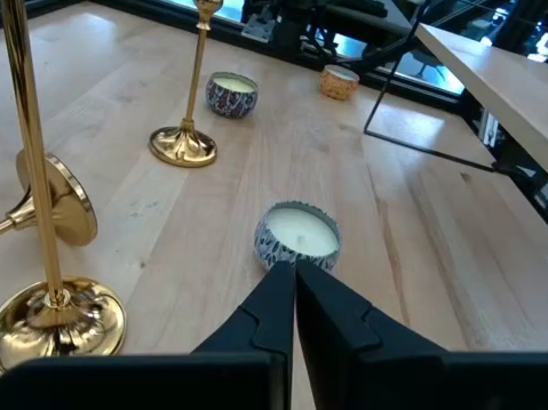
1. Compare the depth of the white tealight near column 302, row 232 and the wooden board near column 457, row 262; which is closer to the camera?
Between the white tealight near column 302, row 232 and the wooden board near column 457, row 262, the lens is nearest to the white tealight.
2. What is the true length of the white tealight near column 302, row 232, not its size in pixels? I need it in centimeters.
Along its longest axis, the white tealight near column 302, row 232 measures 5 cm.
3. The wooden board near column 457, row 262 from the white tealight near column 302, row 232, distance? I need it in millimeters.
Taking depth into account, the wooden board near column 457, row 262 and the white tealight near column 302, row 232 are 172 mm apart.
